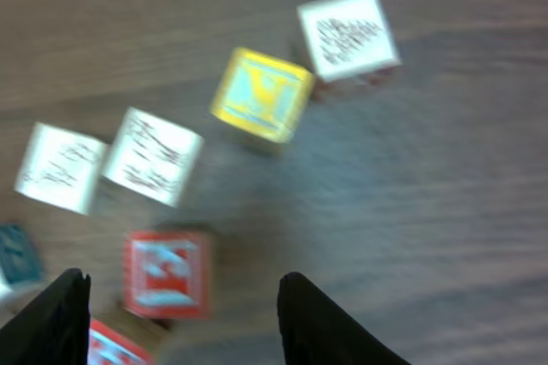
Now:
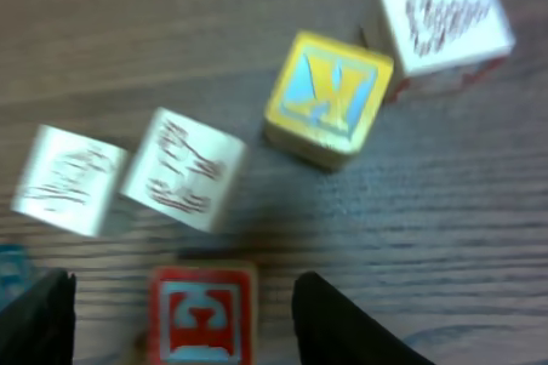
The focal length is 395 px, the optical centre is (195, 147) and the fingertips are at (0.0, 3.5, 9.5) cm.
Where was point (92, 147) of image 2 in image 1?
[79, 141]
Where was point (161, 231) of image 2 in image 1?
[135, 205]
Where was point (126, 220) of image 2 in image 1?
[107, 197]
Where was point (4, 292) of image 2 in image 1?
[10, 262]
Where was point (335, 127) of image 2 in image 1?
[268, 122]
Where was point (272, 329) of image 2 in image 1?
[229, 284]
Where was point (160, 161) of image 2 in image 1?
[133, 151]
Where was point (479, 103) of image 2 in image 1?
[386, 101]
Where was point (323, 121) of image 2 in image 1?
[258, 118]
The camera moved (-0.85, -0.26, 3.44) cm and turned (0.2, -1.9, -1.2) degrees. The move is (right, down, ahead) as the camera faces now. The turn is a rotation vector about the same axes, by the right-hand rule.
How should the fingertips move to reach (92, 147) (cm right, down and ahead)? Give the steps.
In image 1: (79, 141)
Lens distortion: small
With the camera's turn undone = (79, 141) rotated by (-0.2, 1.9, 1.2) degrees = (93, 140)
Parallax in y = 140 − 147 = -7 px, too small to triangulate
Depth by eye ≈ 12.8 cm
Right of the camera = (x − centre x) × depth / focal length = (92 − 195) × 12.8 / 395 = -3.3 cm
Down from the camera = (y − centre y) × depth / focal length = (147 − 147) × 12.8 / 395 = 0.0 cm
From the fingertips = (right, down, depth) − fingertips = (-3.3, 0.0, 12.8) − (0.0, 3.5, 9.5) = (-3.3, -3.5, 3.3) cm
Would the fingertips close on that exact spot? no
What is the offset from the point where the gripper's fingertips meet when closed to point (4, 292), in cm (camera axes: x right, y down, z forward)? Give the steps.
In image 1: (10, 262)
Lens distortion: small
With the camera's turn undone = (10, 262) rotated by (-0.2, 1.9, 1.2) degrees = (23, 258)
Parallax in y = 258 − 292 = -34 px
Pixels from centre = 258 − 147 = 111 px
Depth = (focal length × move down − pixels from centre × move ahead) / parallax = (395 × (-0.26) − 111 × 3.44) / (-34) = (-102.7 − 381.84) / (-34) = -484.54 / (-34) = 14.3 cm
Right of the camera = (x − centre x) × depth / focal length = (4 − 195) × 14.3 / 395 = -6.9 cm
Down from the camera = (y − centre y) × depth / focal length = (292 − 147) × 14.3 / 395 = 5.2 cm
From the fingertips = (right, down, depth) − fingertips = (-6.9, 5.2, 14.3) − (0.0, 3.5, 9.5) = (-6.9, 1.7, 4.8) cm
Would the fingertips close on that exact spot? no
